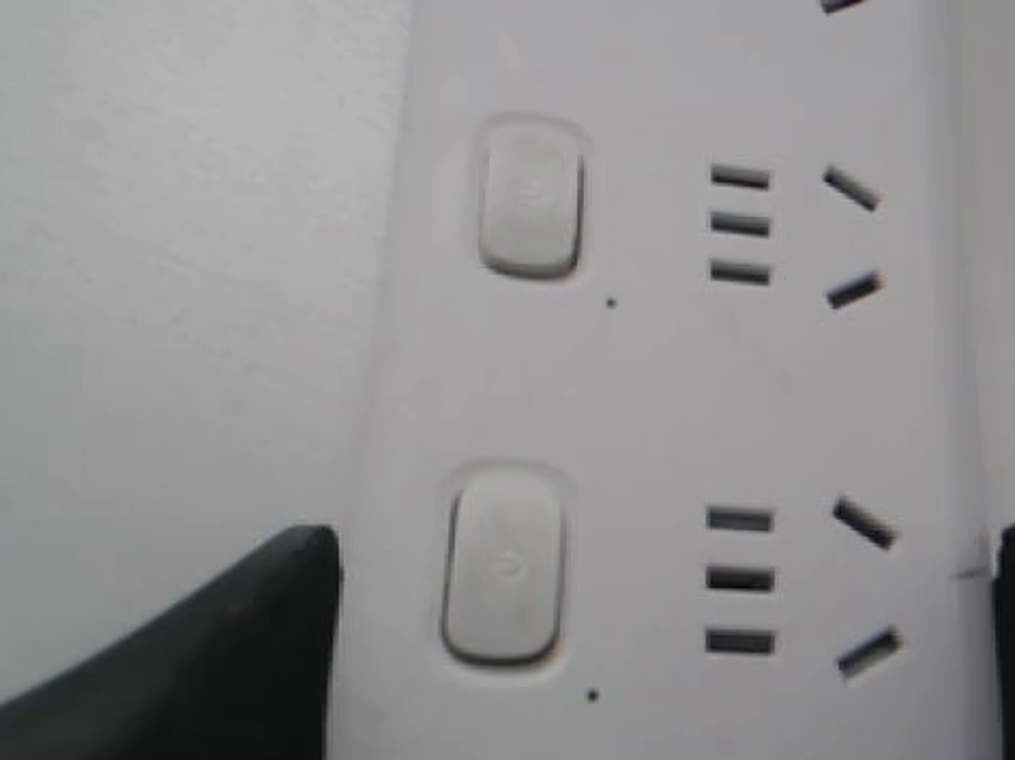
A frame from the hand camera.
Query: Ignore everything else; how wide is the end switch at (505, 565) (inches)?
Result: 0.5 inches
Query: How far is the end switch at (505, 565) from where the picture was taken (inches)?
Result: 4.2 inches
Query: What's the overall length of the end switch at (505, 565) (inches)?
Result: 0.8 inches
